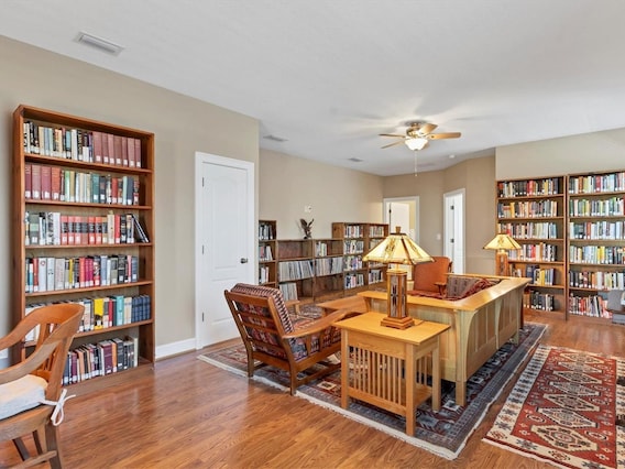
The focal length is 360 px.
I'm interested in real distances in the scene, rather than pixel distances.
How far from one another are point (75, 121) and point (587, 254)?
637 centimetres

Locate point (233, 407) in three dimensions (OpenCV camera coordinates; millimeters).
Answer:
(-580, 1280, 2648)

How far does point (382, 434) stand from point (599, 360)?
266 cm

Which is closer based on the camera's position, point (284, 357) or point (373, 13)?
point (373, 13)

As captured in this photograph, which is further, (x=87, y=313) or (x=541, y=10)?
(x=87, y=313)

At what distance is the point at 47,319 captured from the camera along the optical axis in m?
2.05

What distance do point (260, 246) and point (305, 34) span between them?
3511 millimetres

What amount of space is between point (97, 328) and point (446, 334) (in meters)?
2.81

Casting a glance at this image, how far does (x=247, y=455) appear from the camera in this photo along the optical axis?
2.08 metres

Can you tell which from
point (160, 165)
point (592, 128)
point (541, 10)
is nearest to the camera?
point (541, 10)

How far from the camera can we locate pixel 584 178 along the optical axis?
16.7ft

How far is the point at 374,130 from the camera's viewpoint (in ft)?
16.4

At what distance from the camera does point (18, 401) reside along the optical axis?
1.69m

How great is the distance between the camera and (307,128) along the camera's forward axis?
493 cm

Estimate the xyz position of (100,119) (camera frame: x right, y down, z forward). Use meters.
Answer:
(-1.90, -1.03, 3.24)

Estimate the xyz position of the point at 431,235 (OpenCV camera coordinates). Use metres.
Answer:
(2.69, 0.01, 8.04)

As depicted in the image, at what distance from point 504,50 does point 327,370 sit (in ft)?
9.93

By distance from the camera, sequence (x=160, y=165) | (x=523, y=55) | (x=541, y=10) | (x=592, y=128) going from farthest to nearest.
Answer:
(x=592, y=128), (x=160, y=165), (x=523, y=55), (x=541, y=10)

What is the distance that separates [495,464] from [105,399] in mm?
2750

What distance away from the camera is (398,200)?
8.64m

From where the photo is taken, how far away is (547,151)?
5.38 meters

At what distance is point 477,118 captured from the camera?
14.6ft

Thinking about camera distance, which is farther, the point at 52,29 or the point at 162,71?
the point at 162,71
